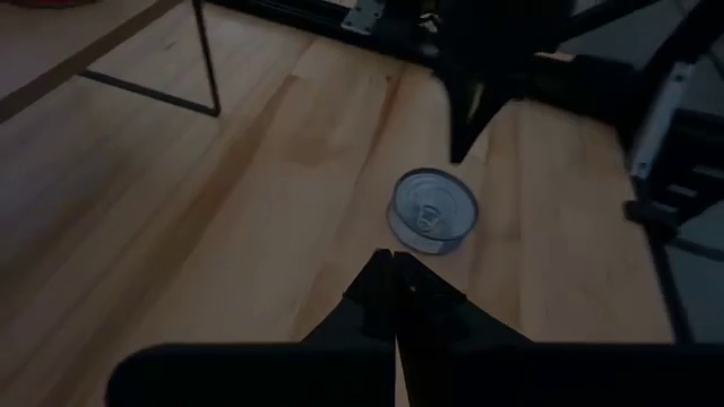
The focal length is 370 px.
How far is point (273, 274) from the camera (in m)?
0.31
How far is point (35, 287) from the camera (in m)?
0.27
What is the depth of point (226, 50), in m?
0.50
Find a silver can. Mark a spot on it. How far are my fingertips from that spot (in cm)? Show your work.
Where the fingertips would meet: pixel (398, 270), depth ≈ 11.0 cm
Silver can: pixel (433, 204), depth ≈ 34.7 cm
Forward = object depth - fingertip depth = 34.7 - 11.0 = 23.7 cm
Right of the fingertips ≈ 5.5 cm
Down from the fingertips ≈ -2.2 cm
Distance = √(forward² + right² + down²) = √(23.7² + 5.5² + (-2.2)²) = 24.4 cm
